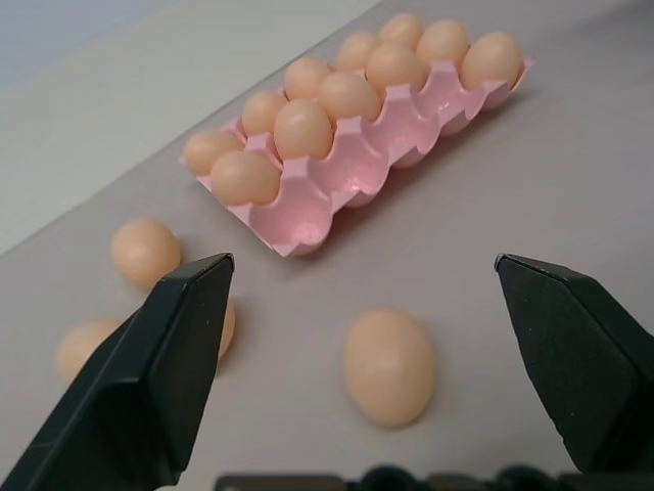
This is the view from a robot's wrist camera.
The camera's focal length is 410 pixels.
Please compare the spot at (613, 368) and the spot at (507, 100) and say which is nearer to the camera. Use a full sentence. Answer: Comparing how far the spot at (613, 368) and the spot at (507, 100) are from the camera, the nearer is the spot at (613, 368).
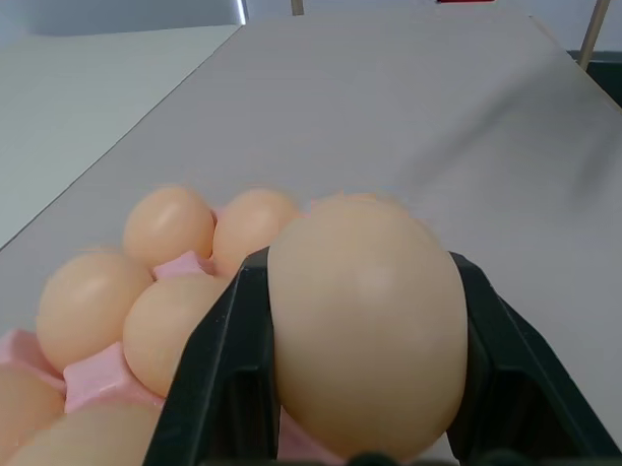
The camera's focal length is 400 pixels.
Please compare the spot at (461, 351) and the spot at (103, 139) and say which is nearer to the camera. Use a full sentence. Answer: Comparing how far the spot at (461, 351) and the spot at (103, 139) are from the camera, the nearer is the spot at (461, 351).
